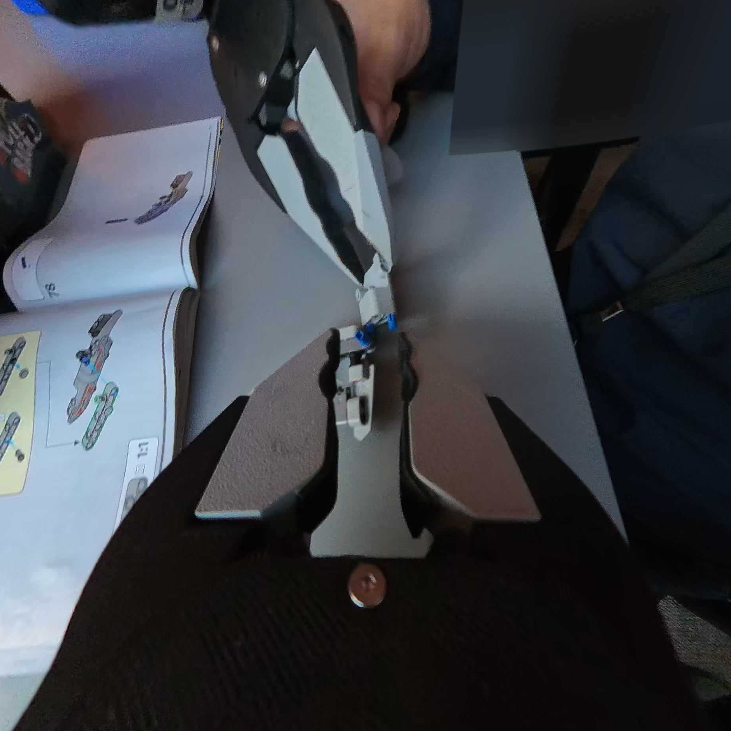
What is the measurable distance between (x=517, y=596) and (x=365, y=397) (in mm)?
120

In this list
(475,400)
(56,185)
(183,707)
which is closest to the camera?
(183,707)

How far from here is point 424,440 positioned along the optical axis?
0.080 m

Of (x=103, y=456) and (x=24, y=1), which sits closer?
(x=103, y=456)

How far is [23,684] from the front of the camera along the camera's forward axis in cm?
14.5

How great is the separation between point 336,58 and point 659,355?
9.85 inches

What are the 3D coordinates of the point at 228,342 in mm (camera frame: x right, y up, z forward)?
(-86, 15, 203)

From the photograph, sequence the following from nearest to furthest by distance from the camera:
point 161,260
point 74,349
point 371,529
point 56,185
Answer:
point 371,529
point 74,349
point 161,260
point 56,185

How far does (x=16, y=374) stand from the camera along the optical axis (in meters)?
0.191

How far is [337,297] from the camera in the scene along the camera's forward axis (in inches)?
8.17

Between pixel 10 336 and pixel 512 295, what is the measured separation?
0.308 m

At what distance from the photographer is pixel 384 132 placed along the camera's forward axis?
0.195 m

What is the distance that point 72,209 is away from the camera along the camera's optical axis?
0.261 metres

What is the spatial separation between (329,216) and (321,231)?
0.013 meters

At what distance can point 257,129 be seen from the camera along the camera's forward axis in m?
0.186

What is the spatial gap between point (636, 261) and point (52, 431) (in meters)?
0.385

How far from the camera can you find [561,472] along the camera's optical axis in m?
0.071

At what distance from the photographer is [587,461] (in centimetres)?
15.6

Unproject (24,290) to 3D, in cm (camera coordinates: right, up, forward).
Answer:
(-22.8, 5.1, 21.7)

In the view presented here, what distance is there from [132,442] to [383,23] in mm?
266

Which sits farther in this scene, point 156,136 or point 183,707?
point 156,136

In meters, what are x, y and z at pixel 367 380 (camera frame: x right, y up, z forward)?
(0.001, -0.008, 0.169)
